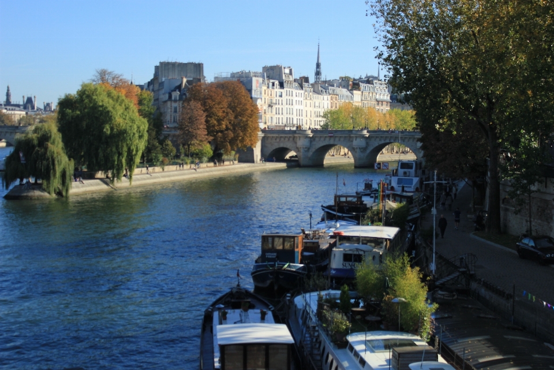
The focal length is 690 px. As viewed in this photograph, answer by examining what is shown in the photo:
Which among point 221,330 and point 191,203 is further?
point 191,203

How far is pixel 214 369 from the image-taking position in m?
16.7

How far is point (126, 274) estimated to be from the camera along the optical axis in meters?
30.0

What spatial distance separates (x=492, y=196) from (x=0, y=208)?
115 feet

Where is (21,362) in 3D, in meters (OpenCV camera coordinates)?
(-7.39, 5.10, 19.94)

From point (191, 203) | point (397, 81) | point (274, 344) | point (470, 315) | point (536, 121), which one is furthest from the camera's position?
point (191, 203)

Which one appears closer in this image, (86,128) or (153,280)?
(153,280)

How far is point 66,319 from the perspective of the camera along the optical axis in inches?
932

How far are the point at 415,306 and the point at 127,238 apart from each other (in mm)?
25514

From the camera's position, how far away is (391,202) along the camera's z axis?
43.0 metres

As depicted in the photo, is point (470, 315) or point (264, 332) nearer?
point (264, 332)

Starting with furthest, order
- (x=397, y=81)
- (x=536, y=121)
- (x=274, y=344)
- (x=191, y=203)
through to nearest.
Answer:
1. (x=191, y=203)
2. (x=397, y=81)
3. (x=536, y=121)
4. (x=274, y=344)

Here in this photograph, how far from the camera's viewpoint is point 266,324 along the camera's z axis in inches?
657

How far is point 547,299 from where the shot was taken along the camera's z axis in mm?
19875

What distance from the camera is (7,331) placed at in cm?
2233

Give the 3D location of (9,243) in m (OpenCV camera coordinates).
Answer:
(-14.21, 3.08, 36.72)

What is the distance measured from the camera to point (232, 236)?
1569 inches

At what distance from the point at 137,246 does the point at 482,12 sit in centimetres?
2048

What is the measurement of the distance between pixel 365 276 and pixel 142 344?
7658 mm

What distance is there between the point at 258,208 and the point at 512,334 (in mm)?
36408

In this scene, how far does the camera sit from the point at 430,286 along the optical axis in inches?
858

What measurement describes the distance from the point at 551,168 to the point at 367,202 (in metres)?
20.0

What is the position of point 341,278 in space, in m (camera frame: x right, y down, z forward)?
(2.42, 3.49, 25.73)
